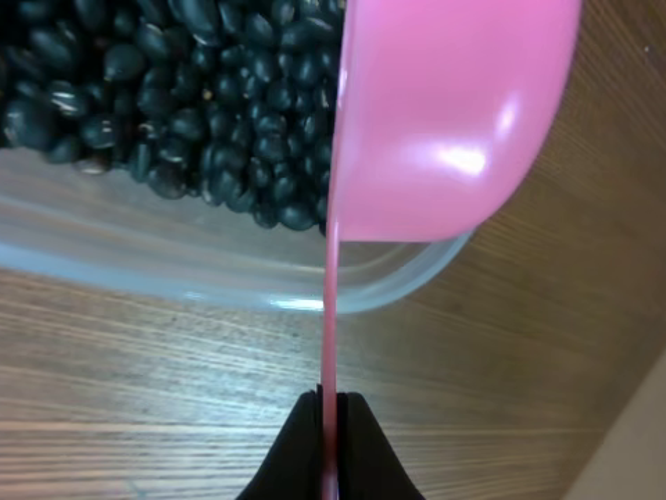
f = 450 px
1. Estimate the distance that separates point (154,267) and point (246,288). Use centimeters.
2.1 centimeters.
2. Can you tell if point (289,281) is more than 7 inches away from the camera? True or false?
False.
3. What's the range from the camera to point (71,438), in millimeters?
182 millimeters.
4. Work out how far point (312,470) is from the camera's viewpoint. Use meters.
0.064 meters.
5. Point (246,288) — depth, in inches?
4.2 inches.
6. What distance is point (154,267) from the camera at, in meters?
0.095 meters.
